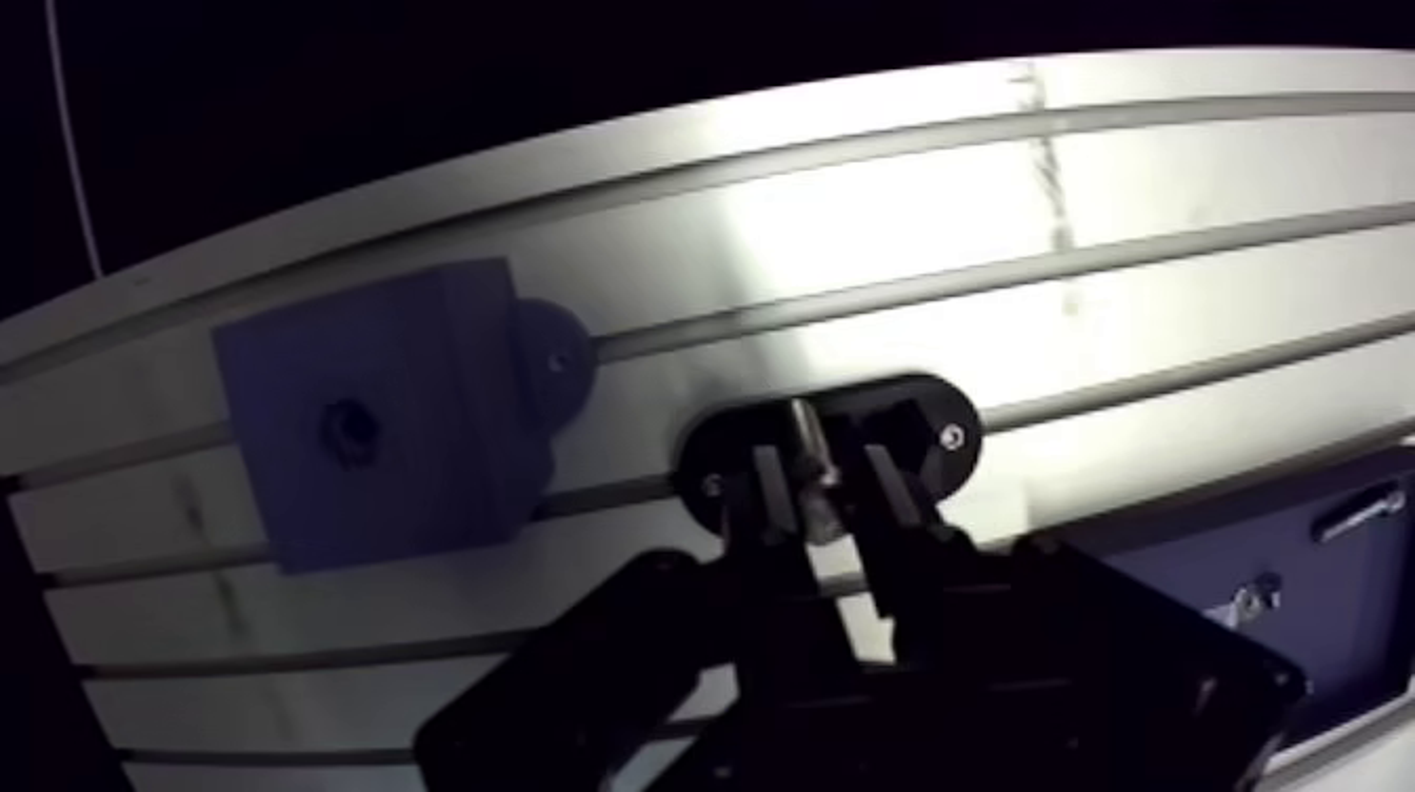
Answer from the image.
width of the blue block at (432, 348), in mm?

Close to 74 mm.

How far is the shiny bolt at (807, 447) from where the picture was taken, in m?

Depth: 0.19 m.

